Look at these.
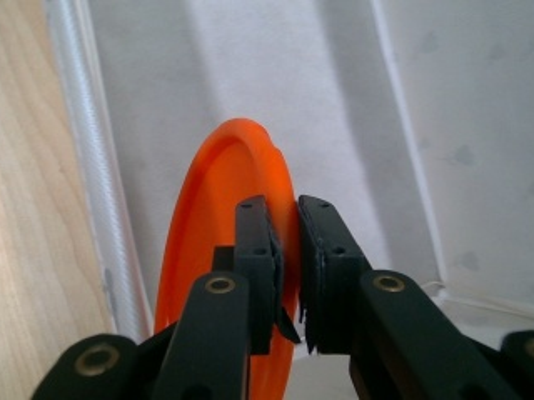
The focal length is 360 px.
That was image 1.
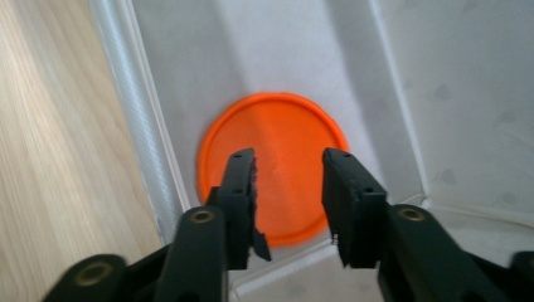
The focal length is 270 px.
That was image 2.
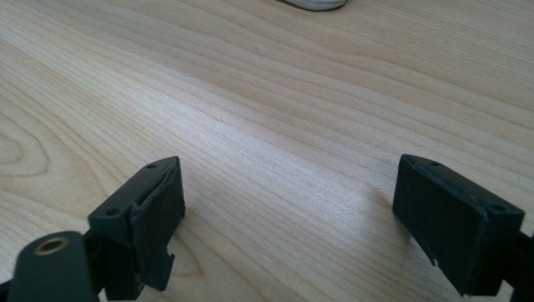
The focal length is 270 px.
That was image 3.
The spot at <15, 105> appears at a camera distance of 132 mm.
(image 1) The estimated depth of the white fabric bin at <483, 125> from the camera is 294 mm.
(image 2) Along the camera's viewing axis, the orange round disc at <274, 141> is 283 mm out.
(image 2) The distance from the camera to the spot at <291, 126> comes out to 288 mm.
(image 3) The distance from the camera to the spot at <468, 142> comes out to 117 mm.
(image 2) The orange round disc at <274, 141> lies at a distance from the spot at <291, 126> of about 25 mm.
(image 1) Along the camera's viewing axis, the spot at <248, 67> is 317 mm out.
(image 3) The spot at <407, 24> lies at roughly 153 mm from the camera.
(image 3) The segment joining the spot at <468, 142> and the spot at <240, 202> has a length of 101 mm.
